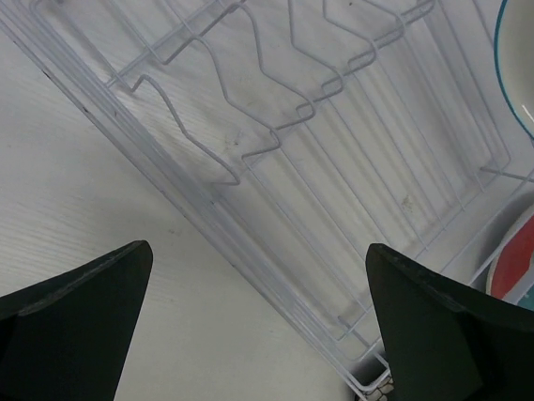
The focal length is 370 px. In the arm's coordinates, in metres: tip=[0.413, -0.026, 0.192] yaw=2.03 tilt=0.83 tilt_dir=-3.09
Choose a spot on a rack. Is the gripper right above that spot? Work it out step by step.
Rack: at (318, 116)
Going straight down, the gripper lands at: (185, 200)
Error right in the picture ≈ 0.122 m
Error up in the picture ≈ 0.073 m
Picture right, in the arm's axes = (cos(yaw), sin(yaw)) = (cos(2.03), sin(2.03)) = (-0.443, 0.896)
Picture up, in the arm's axes = (-sin(yaw), cos(yaw)) = (-0.896, -0.443)
Move = error right × picture right + error up × picture up = 0.122 × (-0.443, 0.896) + 0.073 × (-0.896, -0.443) = (-0.119, 0.077) m
Target = tip + move = (0.413, -0.026) + (-0.119, 0.077) = (0.294, 0.051) m
Length of the move = √((-0.119)² + 0.077²) = 0.142 m
Lined up (within 0.02 m)? 0.142 ≥ 0.02, so no
